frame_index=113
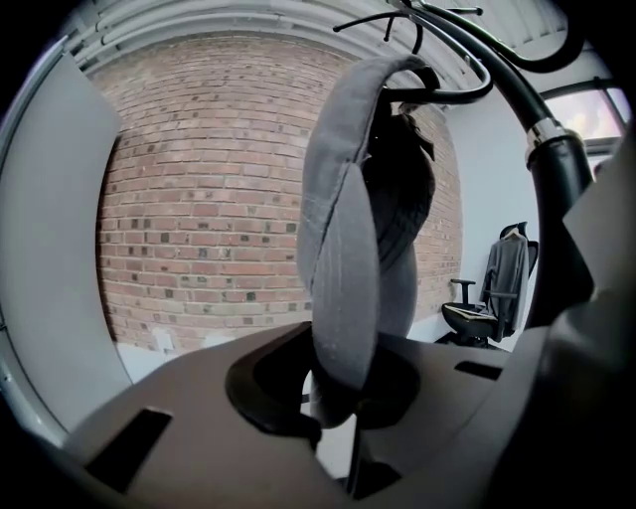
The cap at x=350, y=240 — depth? Approx. 6.6 centimetres.
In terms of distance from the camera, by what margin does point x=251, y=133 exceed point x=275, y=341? Approx. 45.8 centimetres.
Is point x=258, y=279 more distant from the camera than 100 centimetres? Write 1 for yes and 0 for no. 0
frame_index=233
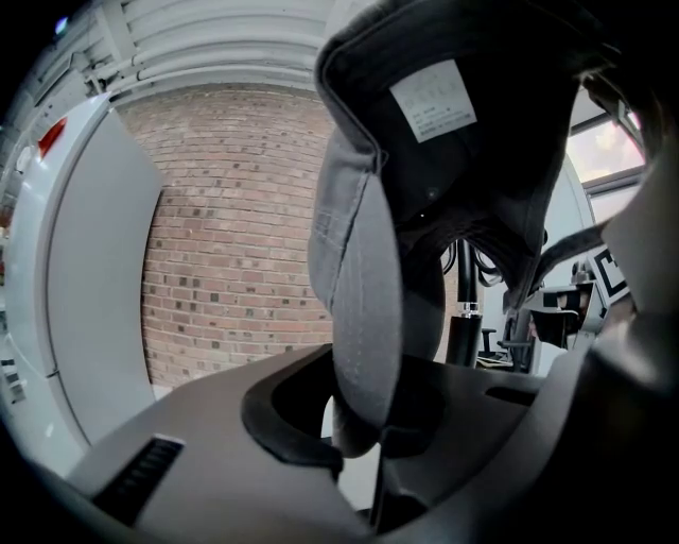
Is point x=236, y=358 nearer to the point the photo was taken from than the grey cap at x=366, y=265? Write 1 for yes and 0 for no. 0
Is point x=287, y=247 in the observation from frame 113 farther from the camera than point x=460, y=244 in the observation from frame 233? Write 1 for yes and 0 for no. 1
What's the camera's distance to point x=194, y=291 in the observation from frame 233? Approx. 59.5 centimetres.
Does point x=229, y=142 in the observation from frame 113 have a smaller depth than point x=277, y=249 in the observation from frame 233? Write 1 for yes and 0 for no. 1
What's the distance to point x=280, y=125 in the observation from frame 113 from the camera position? Approx. 56.4 centimetres.
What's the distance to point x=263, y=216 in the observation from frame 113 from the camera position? Approx. 58.0 centimetres.
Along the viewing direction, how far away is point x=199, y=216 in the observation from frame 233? Approx. 61.6 centimetres.
